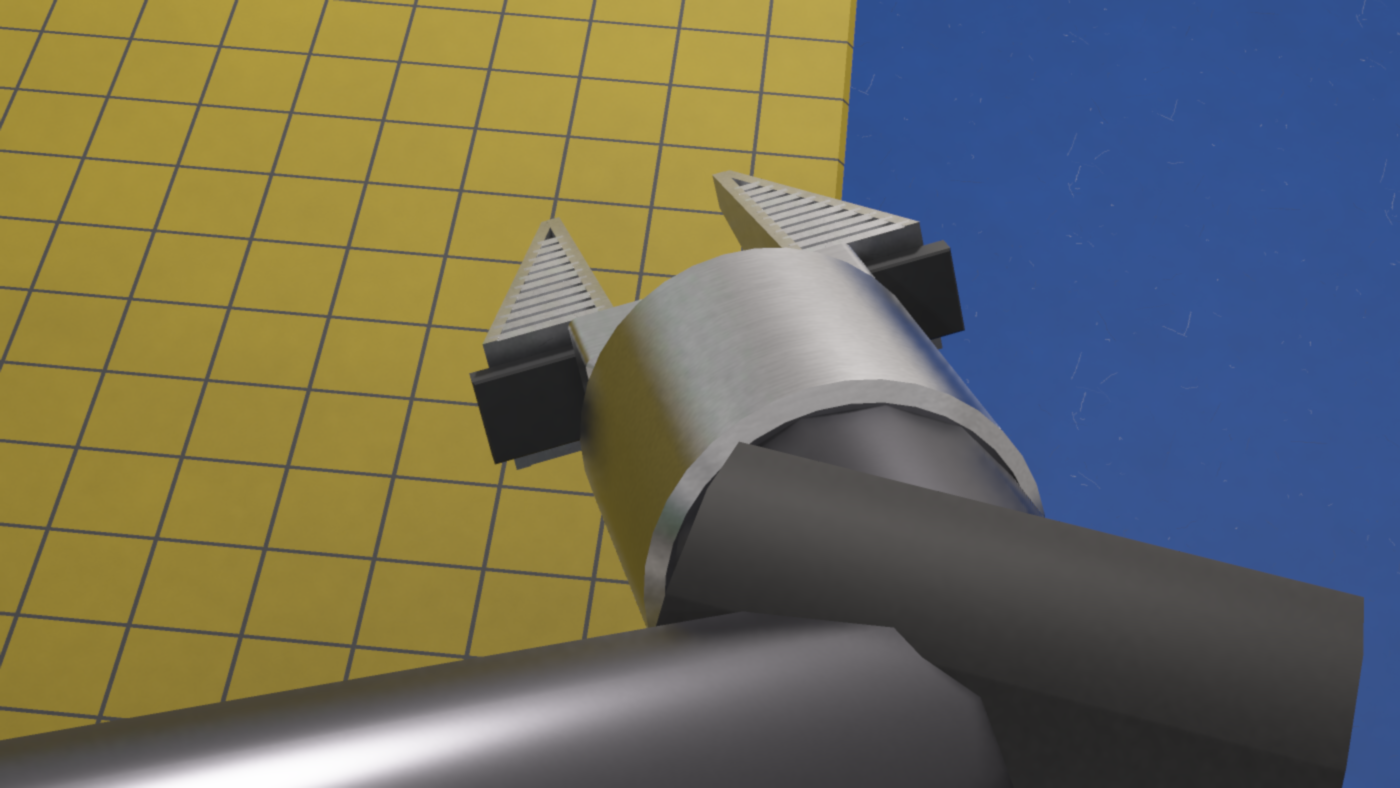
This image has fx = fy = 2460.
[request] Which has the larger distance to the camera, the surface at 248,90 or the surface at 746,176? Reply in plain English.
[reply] Seen from the camera, of the surface at 248,90 and the surface at 746,176 the further one is the surface at 248,90.
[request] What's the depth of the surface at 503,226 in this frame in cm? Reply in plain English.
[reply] The picture puts the surface at 503,226 at a depth of 71.9 cm.
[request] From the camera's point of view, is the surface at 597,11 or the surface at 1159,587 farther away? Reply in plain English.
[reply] In this photo, of the surface at 1159,587 and the surface at 597,11, the more distant one is the surface at 597,11.
